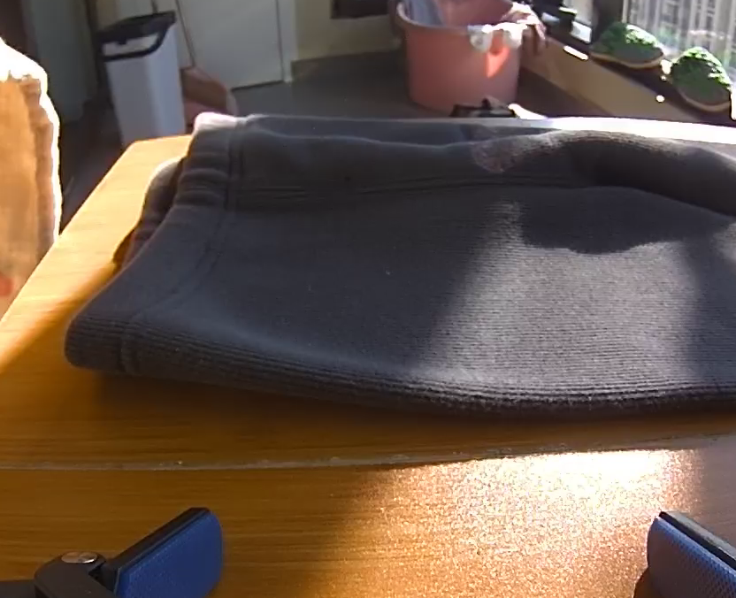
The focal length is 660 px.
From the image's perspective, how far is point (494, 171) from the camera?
0.775ft

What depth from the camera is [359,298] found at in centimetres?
19.3

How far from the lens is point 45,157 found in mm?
264

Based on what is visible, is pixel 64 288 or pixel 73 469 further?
pixel 64 288

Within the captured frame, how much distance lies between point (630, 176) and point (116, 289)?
7.23 inches

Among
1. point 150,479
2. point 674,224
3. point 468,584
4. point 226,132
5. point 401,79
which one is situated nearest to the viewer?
point 468,584

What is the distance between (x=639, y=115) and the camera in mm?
1590

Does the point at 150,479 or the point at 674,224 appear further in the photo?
the point at 674,224

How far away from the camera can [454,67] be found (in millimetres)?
1922

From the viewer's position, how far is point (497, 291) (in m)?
0.193

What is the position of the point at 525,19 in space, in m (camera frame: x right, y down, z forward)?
(0.470, -0.888, 1.910)

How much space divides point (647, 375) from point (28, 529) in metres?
0.164

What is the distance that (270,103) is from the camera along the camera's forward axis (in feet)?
7.363

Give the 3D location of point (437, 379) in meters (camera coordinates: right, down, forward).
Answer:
(0.017, 0.020, 0.160)

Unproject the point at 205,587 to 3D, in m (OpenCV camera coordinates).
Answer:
(-0.033, 0.055, 0.116)

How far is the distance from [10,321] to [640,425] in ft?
0.710

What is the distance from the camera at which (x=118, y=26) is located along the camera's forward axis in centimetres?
186.7

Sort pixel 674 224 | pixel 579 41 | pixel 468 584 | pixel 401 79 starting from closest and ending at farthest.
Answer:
pixel 468 584
pixel 674 224
pixel 579 41
pixel 401 79

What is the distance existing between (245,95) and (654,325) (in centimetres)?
238.2

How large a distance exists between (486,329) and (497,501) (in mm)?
53

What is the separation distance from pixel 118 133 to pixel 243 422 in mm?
2144

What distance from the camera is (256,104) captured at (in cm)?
225.3
